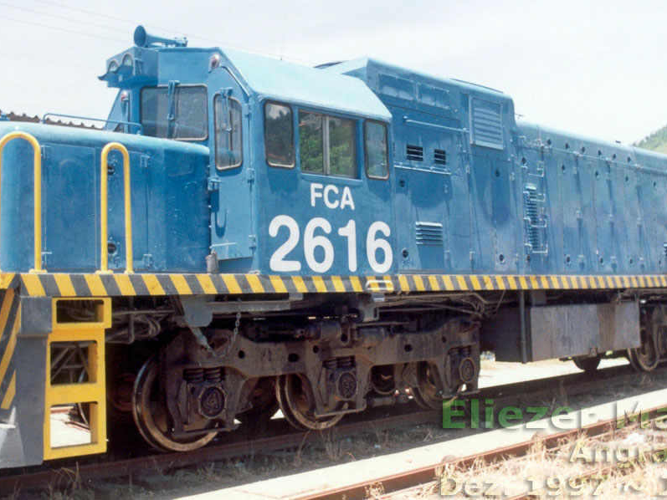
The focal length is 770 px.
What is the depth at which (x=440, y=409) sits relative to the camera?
944 cm

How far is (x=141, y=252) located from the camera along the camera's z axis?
6637mm

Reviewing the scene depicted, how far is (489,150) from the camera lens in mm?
9727

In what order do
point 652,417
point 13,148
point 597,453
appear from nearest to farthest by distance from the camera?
point 13,148
point 597,453
point 652,417

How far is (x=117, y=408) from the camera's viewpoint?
7354mm

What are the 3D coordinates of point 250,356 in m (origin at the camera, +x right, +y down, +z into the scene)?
(-0.78, 1.01, 7.27)

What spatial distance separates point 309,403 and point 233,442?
0.86 meters

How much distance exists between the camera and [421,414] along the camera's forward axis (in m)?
9.27

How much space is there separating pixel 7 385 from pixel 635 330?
30.9 feet

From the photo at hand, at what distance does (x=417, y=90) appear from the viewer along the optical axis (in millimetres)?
8884

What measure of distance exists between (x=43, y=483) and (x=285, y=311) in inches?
108

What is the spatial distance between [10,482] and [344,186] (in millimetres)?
3856

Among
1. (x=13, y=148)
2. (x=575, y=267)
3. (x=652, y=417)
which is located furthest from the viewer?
(x=575, y=267)

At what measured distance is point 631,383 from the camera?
12.3 m

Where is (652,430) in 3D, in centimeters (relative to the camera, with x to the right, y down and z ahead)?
(341, 193, 814)

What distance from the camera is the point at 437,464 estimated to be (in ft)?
21.9

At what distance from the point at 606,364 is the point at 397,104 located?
10095mm

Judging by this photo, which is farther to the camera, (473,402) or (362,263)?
(473,402)

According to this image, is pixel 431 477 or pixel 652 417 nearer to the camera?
pixel 431 477

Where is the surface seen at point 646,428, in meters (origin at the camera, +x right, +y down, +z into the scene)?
(3.40, 1.94, 8.27)

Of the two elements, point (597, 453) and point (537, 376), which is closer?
point (597, 453)

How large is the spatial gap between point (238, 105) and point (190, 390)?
8.52ft

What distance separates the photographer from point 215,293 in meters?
6.43
